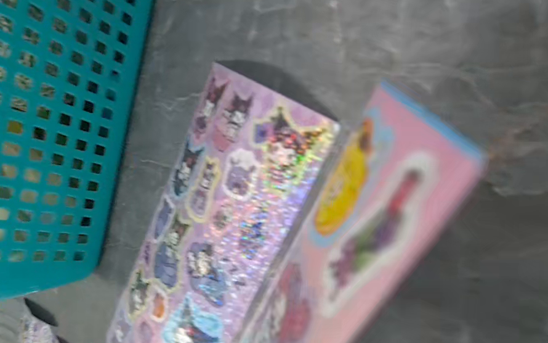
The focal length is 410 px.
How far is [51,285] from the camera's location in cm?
22.7

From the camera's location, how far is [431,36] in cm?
14.6

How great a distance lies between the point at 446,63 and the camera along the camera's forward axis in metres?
0.140

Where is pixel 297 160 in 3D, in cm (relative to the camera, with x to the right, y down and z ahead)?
(0.8, -0.3, 16.8)

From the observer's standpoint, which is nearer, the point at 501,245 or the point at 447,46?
the point at 501,245

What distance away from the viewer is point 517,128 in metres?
0.124

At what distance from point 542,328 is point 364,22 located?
107 mm

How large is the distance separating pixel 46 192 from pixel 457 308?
0.667ft

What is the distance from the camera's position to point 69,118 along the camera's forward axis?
224 mm

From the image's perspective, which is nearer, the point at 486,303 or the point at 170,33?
the point at 486,303

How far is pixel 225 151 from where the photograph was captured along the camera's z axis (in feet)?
0.645

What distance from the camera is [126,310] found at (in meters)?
0.228

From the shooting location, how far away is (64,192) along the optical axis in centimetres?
22.5

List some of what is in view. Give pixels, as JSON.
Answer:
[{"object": "pink sheet", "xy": [399, 250]}]

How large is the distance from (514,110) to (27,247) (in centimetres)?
22.4

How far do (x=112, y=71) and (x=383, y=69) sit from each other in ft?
0.542

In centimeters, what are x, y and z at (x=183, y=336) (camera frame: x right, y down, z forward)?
(-4.4, 7.5, 18.9)

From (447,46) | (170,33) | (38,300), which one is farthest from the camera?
(38,300)
